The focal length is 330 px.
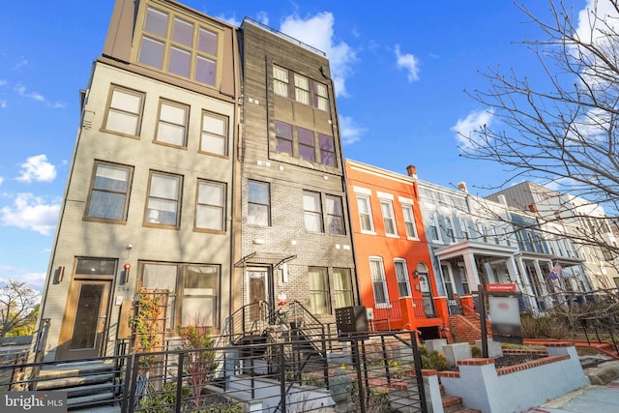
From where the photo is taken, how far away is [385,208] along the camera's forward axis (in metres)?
18.1

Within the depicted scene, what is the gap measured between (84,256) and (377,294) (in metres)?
11.6

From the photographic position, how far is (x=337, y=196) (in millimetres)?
15680

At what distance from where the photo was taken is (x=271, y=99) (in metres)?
15.3

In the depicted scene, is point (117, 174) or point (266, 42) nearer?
point (117, 174)

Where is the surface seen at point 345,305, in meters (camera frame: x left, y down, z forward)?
(-1.51, 4.11, 13.63)

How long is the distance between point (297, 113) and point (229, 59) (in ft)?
12.8

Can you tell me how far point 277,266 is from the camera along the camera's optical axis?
1233 cm

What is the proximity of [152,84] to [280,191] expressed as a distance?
251 inches

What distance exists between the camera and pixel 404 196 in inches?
752

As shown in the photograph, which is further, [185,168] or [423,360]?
[185,168]

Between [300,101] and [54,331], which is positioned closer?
[54,331]

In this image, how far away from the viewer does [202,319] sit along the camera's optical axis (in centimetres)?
1052

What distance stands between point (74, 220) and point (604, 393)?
46.2 feet

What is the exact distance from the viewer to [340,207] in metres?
15.6

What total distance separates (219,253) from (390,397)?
708 centimetres

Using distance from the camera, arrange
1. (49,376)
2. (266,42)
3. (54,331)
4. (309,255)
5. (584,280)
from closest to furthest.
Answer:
(49,376) → (54,331) → (309,255) → (266,42) → (584,280)

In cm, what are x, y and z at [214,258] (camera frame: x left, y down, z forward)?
(327, 179, 1124)

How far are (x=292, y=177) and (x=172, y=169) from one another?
497 centimetres

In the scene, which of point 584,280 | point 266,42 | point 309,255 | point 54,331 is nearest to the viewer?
point 54,331

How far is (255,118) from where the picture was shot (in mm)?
14367

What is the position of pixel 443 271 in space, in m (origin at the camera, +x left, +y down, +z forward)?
(-7.74, 3.74, 18.91)

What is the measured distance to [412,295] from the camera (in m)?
16.4
